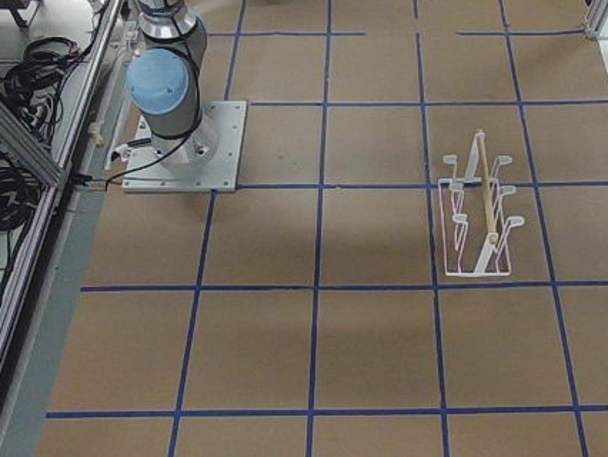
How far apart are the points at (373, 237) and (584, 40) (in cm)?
80.9
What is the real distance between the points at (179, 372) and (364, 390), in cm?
34.9
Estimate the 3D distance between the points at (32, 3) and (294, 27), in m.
1.650
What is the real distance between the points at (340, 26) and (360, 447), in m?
1.058
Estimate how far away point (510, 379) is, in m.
0.970
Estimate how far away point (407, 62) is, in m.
1.362
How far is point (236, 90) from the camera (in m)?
1.321
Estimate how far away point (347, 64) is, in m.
1.359
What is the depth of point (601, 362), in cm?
98.3
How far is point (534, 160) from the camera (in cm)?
121.0
